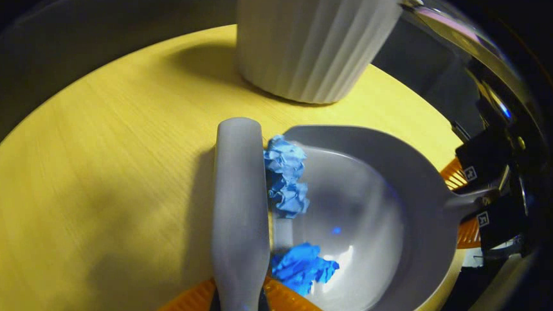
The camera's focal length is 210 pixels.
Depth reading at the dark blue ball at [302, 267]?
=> Along the camera's viewing axis, the dark blue ball at [302, 267] is 12 centimetres out.
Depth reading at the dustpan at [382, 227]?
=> Along the camera's viewing axis, the dustpan at [382, 227] is 17 centimetres out.
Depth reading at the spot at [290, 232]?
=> Along the camera's viewing axis, the spot at [290, 232] is 16 centimetres out.
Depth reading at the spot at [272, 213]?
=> Along the camera's viewing axis, the spot at [272, 213] is 16 centimetres out.
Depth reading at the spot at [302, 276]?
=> Along the camera's viewing axis, the spot at [302, 276] is 12 centimetres out.
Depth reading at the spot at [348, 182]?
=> Along the camera's viewing axis, the spot at [348, 182] is 20 centimetres out.
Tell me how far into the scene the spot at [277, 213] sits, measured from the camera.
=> The spot at [277, 213] has a depth from the camera of 16 centimetres.
